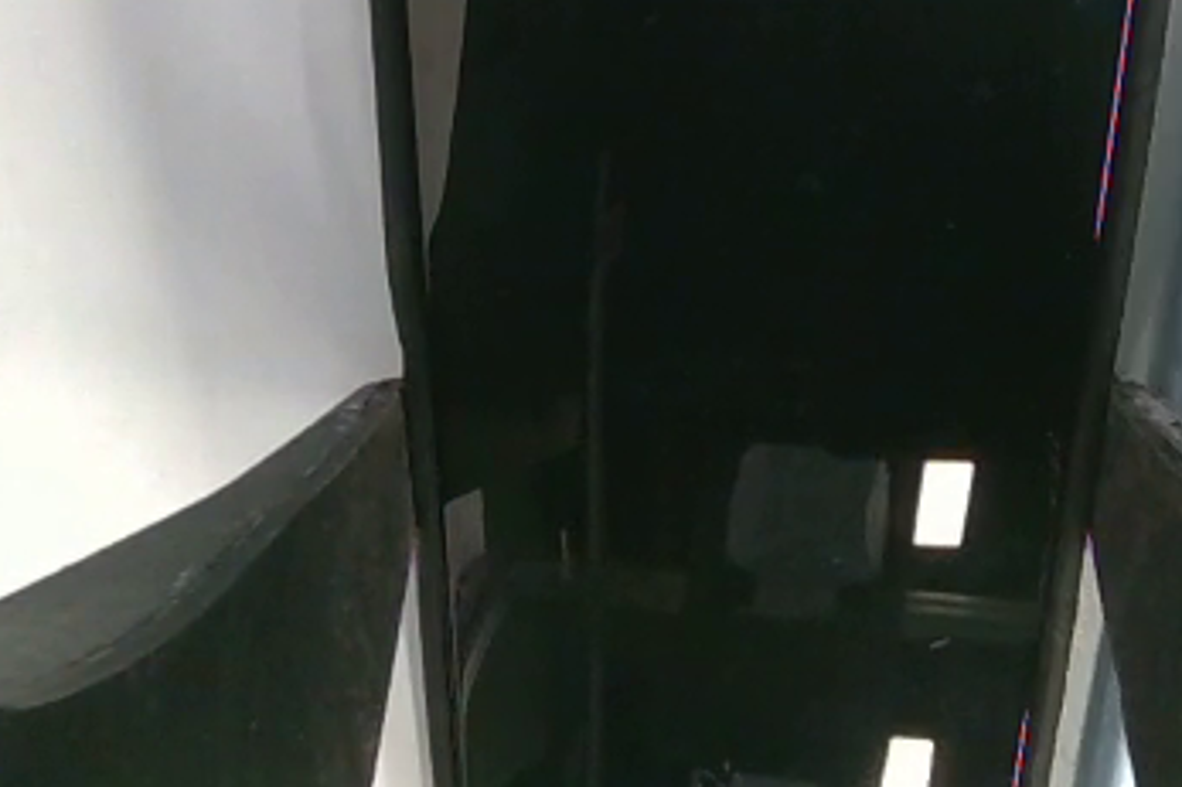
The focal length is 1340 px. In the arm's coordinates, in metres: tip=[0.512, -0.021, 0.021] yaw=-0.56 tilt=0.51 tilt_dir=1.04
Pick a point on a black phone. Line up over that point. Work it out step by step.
Black phone: at (771, 76)
Where the gripper would land: (761, 390)
Gap right in the picture ≈ 0.002 m
Gap up in the picture ≈ 0.038 m
Picture right, in the arm's axes = (cos(yaw), sin(yaw)) = (cos(-0.56), sin(-0.56)) = (0.847, -0.531)
Picture up, in the arm's axes = (-sin(yaw), cos(yaw)) = (0.531, 0.847)
Move = gap right × picture right + gap up × picture up = 0.002 × (0.847, -0.531) + 0.038 × (0.531, 0.847) = (0.022, 0.031) m
Target = tip + move = (0.512, -0.021) + (0.022, 0.031) = (0.534, 0.010) m
Distance to move = √(0.022² + 0.031²) = 0.038 m
Lined up before the move (within 0.02 m)? 0.038 ≥ 0.02, so no
